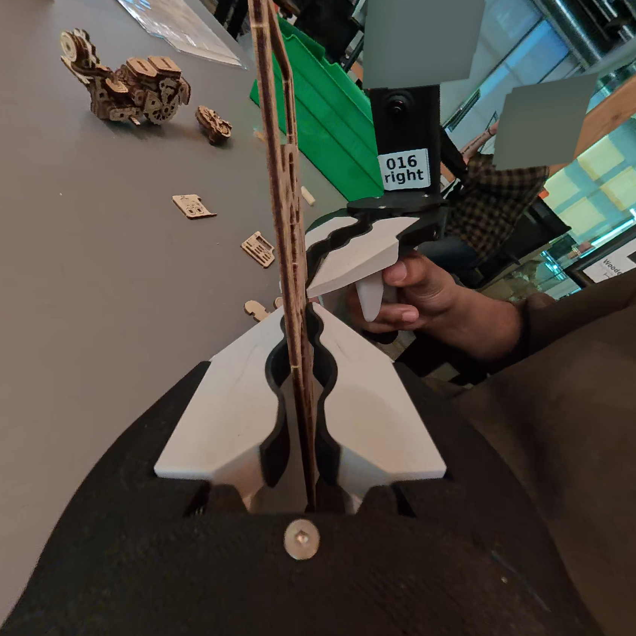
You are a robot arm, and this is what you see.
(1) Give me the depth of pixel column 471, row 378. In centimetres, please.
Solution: About 40.6 centimetres from the camera.
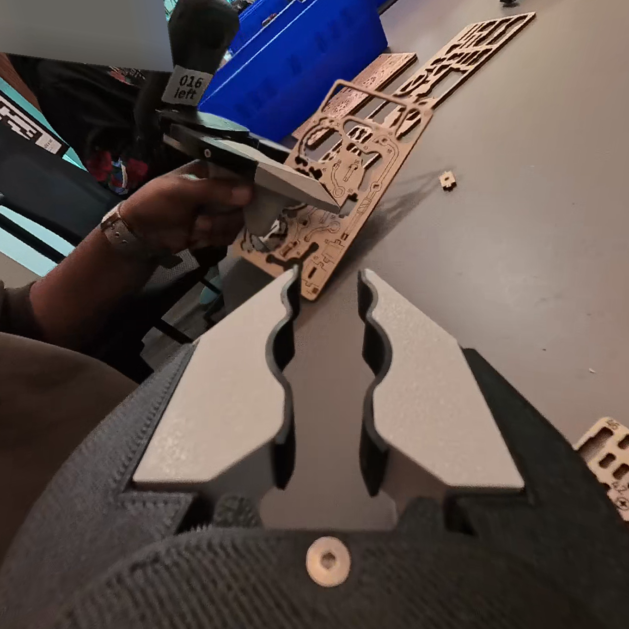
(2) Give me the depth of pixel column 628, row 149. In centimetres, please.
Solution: About 18.8 centimetres from the camera.
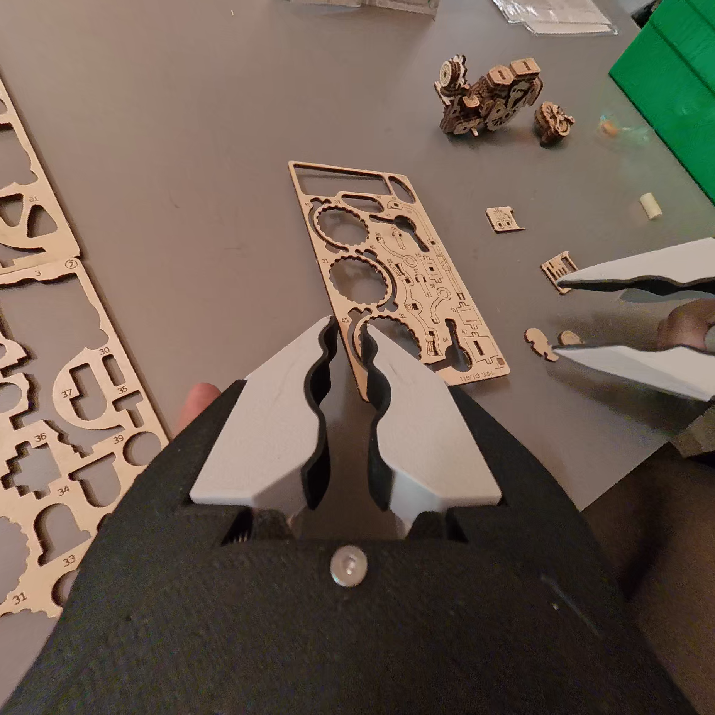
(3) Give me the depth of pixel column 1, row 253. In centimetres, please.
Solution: About 14.2 centimetres from the camera.
